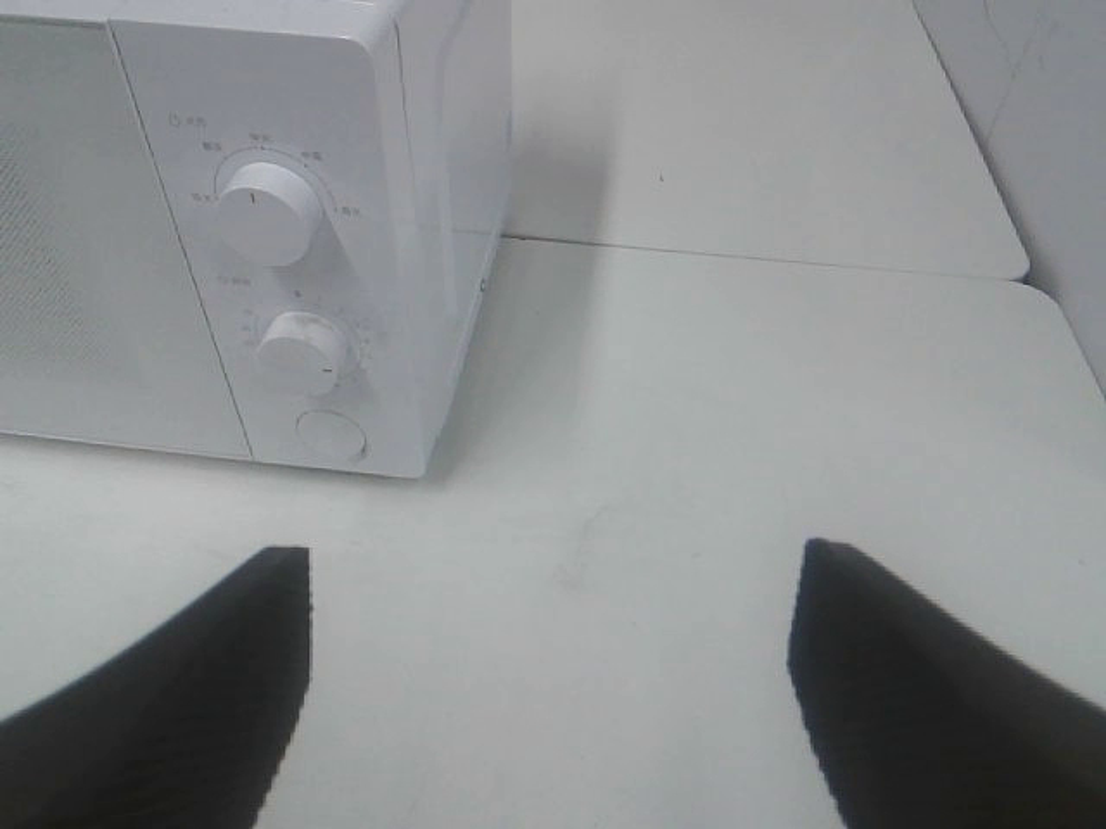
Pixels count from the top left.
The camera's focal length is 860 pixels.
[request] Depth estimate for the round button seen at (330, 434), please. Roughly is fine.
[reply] ~17 in
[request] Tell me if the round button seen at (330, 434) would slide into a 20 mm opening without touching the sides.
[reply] no
